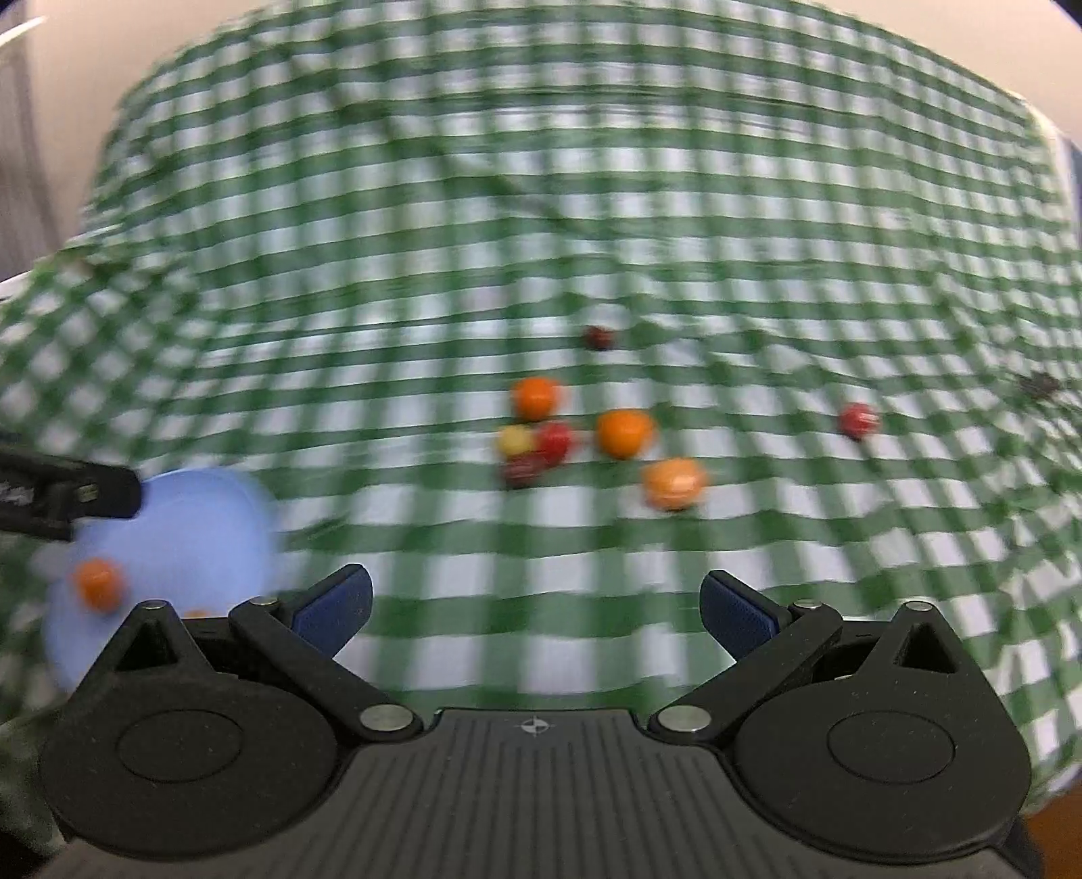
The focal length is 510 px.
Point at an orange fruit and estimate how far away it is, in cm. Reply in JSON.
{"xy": [625, 431], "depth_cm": 34.9}
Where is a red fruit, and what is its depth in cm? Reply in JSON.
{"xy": [554, 437], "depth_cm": 34.4}
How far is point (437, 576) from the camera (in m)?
0.283
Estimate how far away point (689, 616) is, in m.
0.259
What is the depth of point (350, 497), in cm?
33.2
